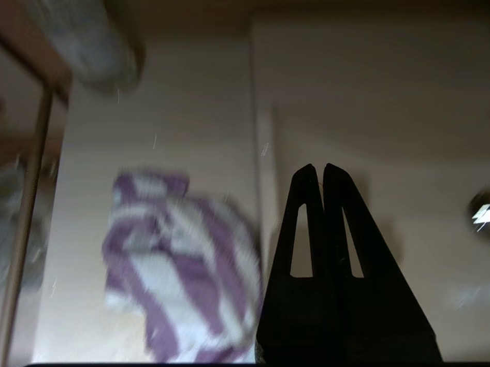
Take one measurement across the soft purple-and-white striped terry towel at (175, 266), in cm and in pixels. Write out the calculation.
Real span ≈ 12.3 cm
Opposite edges: (107, 266), (259, 266)
Apparent span = 259 - 107 = 152 px
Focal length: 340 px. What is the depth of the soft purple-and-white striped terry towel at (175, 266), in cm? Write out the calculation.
Distance = focal length * real span / apparent span = 340 * 12.3 / 152 = 27.5 cm
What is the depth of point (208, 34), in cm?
42.7
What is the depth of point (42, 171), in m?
0.419
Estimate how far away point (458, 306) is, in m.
0.399
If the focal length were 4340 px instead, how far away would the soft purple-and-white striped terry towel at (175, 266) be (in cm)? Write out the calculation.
Distance = focal length * real span / apparent span = 4340 * 12.3 / 152 = 351.2 cm
